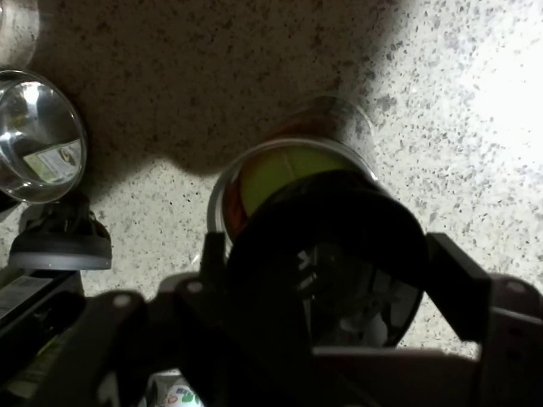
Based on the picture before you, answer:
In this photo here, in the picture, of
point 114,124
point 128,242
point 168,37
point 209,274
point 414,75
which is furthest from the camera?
point 128,242

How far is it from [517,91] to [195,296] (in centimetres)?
33.0

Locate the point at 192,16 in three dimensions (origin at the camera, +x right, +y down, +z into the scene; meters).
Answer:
(-0.068, -0.161, 0.371)

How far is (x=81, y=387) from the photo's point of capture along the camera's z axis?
82mm

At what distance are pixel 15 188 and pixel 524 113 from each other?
46.7 cm

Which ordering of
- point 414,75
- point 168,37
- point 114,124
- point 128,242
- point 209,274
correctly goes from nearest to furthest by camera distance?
point 209,274, point 414,75, point 168,37, point 114,124, point 128,242

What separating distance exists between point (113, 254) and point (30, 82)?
0.628 ft

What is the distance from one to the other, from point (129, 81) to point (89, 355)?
13.99 inches

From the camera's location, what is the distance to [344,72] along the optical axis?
1.195 ft

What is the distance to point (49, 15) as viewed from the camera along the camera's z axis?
1.290 ft

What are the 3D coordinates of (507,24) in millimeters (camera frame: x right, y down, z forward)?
(173, -132, 334)

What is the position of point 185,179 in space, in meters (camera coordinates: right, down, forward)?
(-0.084, -0.024, 0.420)

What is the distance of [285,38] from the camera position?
0.364 m

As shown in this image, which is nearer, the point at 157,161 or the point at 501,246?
the point at 501,246

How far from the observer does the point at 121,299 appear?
0.357 ft

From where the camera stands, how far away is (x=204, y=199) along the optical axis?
1.389ft

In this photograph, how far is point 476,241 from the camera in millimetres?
389

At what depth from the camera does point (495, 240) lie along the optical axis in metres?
0.386

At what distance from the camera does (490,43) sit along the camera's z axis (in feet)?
1.114

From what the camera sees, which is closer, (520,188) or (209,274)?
(209,274)

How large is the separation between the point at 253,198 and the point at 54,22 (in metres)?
0.323

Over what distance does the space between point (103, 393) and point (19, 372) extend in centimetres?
36.7

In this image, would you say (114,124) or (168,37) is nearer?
(168,37)
